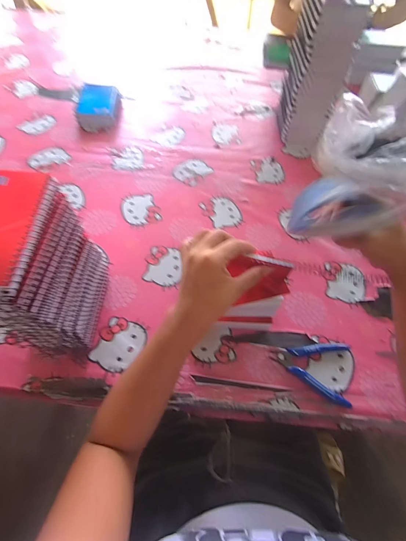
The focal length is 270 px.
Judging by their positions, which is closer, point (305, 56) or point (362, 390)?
point (362, 390)

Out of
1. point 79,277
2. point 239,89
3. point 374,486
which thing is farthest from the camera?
point 374,486

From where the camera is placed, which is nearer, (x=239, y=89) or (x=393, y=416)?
(x=393, y=416)

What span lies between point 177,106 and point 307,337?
66.8 cm

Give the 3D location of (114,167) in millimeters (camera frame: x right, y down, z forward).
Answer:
(-197, -229, 600)

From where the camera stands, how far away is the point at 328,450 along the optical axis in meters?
1.04

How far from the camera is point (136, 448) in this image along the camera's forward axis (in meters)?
0.31

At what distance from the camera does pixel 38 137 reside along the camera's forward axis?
64.8 cm

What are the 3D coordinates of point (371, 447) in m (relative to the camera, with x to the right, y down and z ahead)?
(0.644, 0.677, 1.030)

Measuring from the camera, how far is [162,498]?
0.38 m

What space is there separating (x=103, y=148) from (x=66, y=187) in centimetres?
14.0

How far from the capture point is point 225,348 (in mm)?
415

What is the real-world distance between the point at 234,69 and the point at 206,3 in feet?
2.92

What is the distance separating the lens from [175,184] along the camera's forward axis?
0.58 meters

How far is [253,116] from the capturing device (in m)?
0.72

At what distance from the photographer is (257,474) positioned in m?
0.43

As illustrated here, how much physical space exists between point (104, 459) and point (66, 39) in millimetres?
1190

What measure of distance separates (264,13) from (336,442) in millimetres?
2033

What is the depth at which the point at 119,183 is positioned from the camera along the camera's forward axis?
22.80 inches

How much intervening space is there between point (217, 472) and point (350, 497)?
3.119 feet

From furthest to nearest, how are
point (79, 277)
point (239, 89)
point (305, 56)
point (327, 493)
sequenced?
point (239, 89), point (305, 56), point (327, 493), point (79, 277)

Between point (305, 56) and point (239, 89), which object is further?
point (239, 89)

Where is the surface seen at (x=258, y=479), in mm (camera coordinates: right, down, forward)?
(86, 326, 420)
